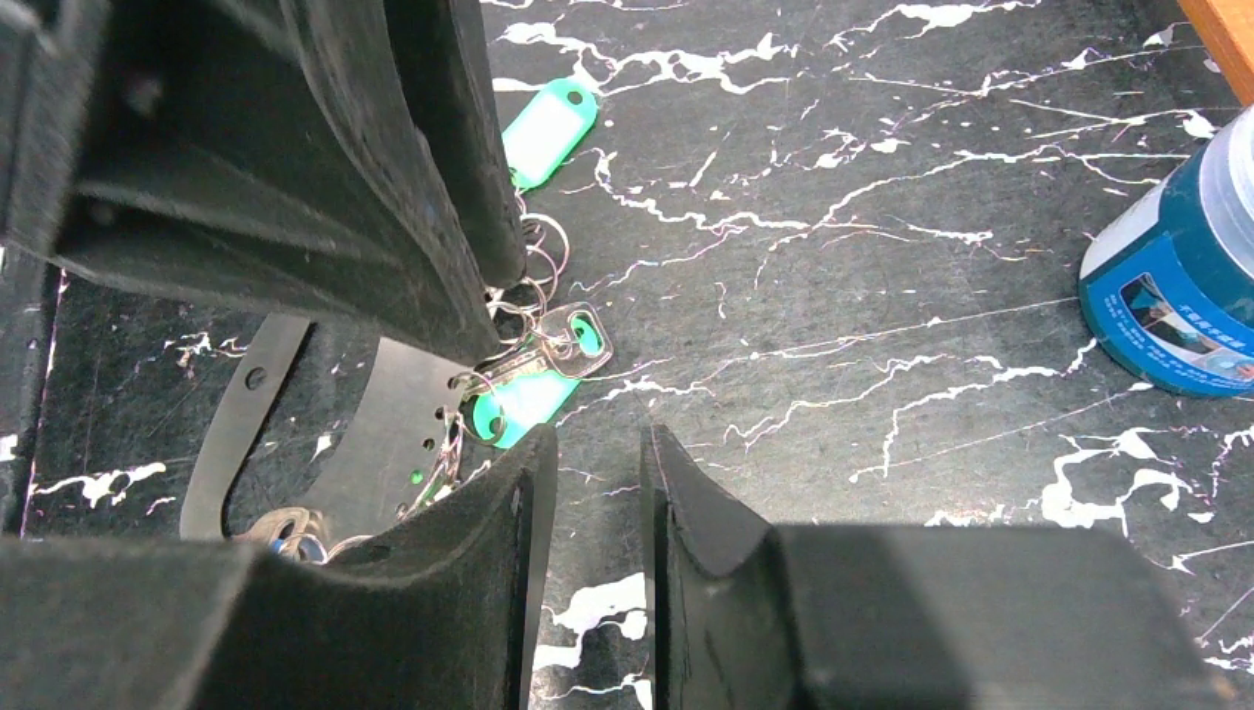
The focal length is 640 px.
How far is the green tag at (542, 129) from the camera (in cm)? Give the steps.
True size: about 2.3 cm
Endpoints: (522, 112), (570, 152)
Size in pixels = sqrt((570 - 522)^2 + (152 - 112)^2) = 62 px
Depth = focal length * true size / size in pixels = 640 * 2.3 / 62 = 23.7 cm
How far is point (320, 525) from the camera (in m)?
0.195
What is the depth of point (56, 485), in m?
0.205
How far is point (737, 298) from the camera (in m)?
0.212
